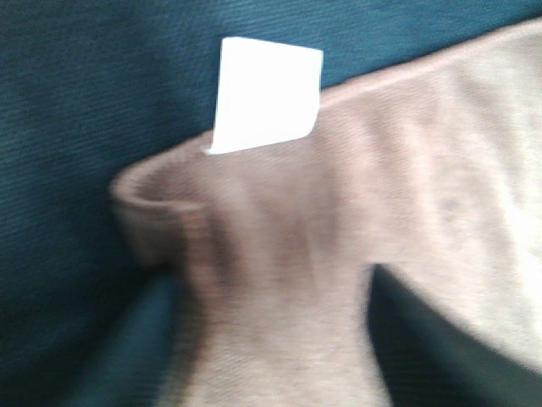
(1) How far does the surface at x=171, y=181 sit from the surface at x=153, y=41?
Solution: 3.4 centimeters
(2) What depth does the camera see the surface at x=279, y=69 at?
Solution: 11.3 centimeters
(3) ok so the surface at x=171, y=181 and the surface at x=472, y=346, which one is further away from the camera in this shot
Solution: the surface at x=171, y=181
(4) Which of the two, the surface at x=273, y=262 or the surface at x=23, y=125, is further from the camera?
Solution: the surface at x=273, y=262
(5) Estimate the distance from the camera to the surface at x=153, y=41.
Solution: 10.0 centimeters
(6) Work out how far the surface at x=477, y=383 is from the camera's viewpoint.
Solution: 6.4 centimeters
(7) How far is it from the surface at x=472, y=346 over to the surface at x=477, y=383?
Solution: 1.4 centimeters
